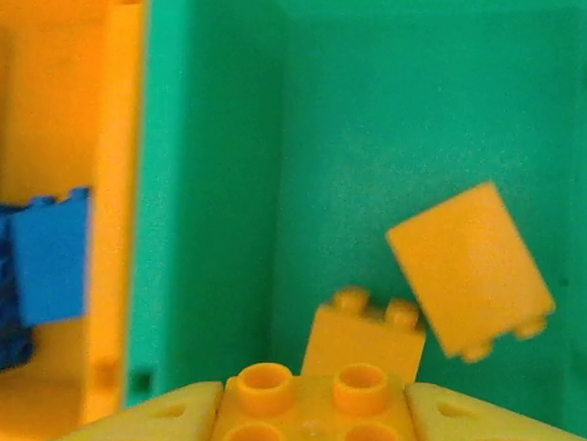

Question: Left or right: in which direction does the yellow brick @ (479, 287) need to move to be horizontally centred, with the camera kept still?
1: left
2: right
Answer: 1

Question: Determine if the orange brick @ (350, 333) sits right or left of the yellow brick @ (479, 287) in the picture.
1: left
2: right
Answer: 1

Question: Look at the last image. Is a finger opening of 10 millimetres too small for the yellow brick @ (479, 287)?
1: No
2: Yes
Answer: 2

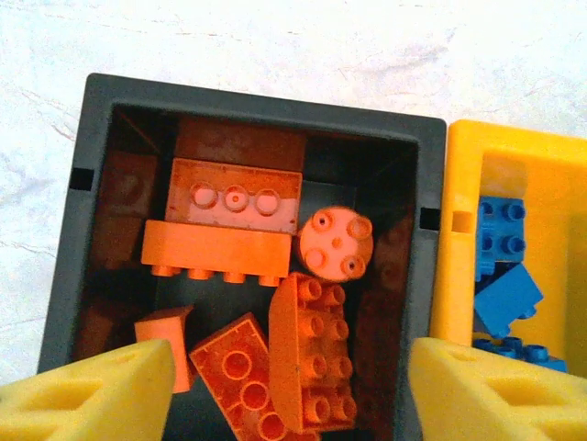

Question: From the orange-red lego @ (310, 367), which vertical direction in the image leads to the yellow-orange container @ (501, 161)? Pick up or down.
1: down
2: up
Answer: 2

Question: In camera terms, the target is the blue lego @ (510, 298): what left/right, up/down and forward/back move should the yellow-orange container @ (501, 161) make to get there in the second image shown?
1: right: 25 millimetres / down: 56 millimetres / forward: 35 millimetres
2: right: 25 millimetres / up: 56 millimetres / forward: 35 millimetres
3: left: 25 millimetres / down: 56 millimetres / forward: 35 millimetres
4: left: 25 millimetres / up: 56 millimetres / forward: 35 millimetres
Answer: 1

